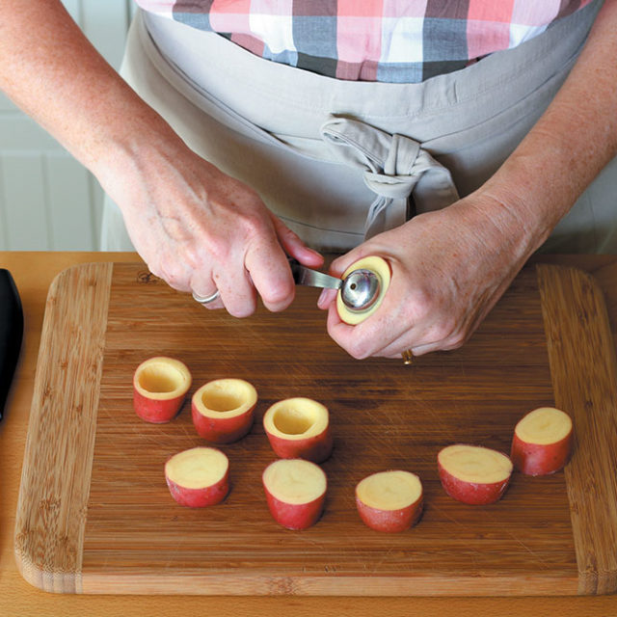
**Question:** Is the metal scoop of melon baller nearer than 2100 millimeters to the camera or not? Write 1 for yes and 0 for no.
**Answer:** 1

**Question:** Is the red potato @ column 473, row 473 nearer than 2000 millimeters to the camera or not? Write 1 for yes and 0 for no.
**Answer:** 1

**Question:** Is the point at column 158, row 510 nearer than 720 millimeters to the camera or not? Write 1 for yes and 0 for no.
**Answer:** 0

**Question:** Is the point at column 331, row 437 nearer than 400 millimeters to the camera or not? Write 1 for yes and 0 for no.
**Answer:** 0

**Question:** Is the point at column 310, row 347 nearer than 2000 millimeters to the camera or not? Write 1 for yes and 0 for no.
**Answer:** 1

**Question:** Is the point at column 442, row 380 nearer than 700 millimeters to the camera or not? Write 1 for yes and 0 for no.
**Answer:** 0

